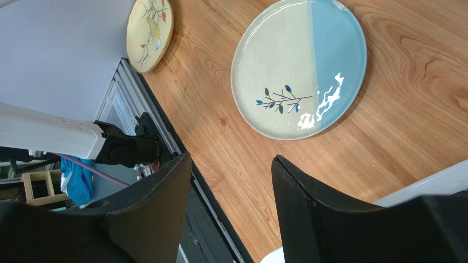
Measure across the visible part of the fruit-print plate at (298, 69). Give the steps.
Actual size ≈ 20.7 cm
Opposite edges: (231, 69), (365, 69)
Size in the image = 365 − 231 = 134 px
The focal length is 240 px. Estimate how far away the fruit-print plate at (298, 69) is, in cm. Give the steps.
Depth = focal length × actual size / size in the image = 240 × 20.7 / 134 = 37.1 cm
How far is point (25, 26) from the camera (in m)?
0.518
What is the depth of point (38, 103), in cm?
66.3
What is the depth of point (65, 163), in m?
0.899
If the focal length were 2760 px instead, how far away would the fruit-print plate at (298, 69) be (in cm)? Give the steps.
Depth = focal length × actual size / size in the image = 2760 × 20.7 / 134 = 426.4 cm
